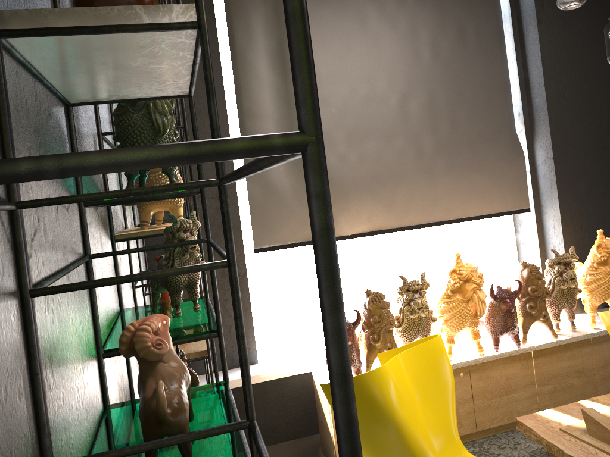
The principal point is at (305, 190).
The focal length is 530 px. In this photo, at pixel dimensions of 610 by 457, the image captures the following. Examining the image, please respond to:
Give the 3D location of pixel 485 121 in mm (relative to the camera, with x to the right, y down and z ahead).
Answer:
(1381, -530, 4026)

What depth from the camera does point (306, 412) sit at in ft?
11.9

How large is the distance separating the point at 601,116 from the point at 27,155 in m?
4.23

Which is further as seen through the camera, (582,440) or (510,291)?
(510,291)

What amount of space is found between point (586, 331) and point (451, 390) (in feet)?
4.90

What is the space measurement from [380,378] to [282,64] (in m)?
2.23

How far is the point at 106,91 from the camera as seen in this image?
1.08 m

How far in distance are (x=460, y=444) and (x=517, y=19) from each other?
315 centimetres

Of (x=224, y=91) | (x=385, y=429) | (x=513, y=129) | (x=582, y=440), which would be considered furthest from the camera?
(x=513, y=129)

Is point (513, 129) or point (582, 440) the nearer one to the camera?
point (582, 440)

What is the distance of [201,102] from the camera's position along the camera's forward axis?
350 cm

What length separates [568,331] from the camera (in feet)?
11.6

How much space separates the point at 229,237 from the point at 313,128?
49 centimetres

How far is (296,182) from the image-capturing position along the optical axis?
3661 mm

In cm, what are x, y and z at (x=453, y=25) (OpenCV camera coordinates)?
(112, -125, 398)

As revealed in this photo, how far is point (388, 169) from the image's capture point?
12.5 feet

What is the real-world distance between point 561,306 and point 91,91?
10.9ft

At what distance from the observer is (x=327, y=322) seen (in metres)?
0.25

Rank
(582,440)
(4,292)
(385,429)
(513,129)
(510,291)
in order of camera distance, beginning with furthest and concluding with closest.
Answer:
1. (513,129)
2. (510,291)
3. (582,440)
4. (385,429)
5. (4,292)

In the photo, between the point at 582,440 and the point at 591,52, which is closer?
the point at 582,440

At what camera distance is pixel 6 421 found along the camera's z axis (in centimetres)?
56

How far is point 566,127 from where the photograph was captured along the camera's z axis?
3941 millimetres

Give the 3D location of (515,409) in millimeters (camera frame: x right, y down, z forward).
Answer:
(1330, 1383, 3328)
